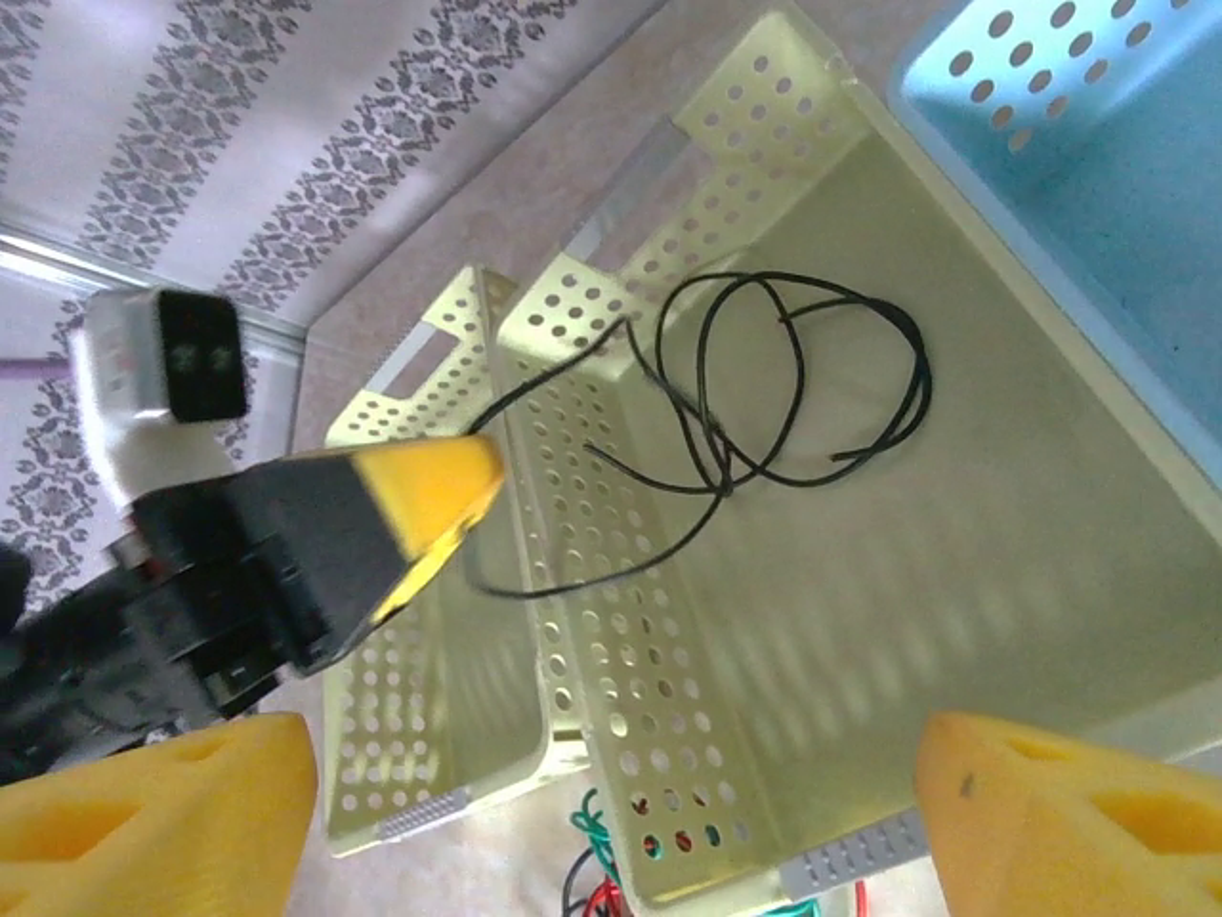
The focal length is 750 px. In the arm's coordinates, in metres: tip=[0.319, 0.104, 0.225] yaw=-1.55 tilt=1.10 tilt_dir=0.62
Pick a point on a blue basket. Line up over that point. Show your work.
Blue basket: at (1072, 115)
Where the gripper would land: (1125, 750)
Gap right in the image ≈ 0.034 m (measured parallel to the ground, though from here the point appears left of the landing spot)
Gap up in the image ≈ 0.215 m
Image right, in the arm's axes = (cos(yaw), sin(yaw)) = (cos(-1.55), sin(-1.55)) = (0.021, -1.000)
Image up, in the arm's axes = (-sin(yaw), cos(yaw)) = (1.000, 0.021)
Move = gap right · image right + gap up · image up = 0.034 · (0.021, -1.000) + 0.215 · (1.000, 0.021) = (0.216, -0.029) m
Goal = tip + move = (0.319, 0.104) + (0.216, -0.029) = (0.535, 0.075) m
Distance to move = √(0.216² + (-0.029)²) = 0.218 m
Lined up before the move (within 0.02 m)? 0.218 ≥ 0.02, so no
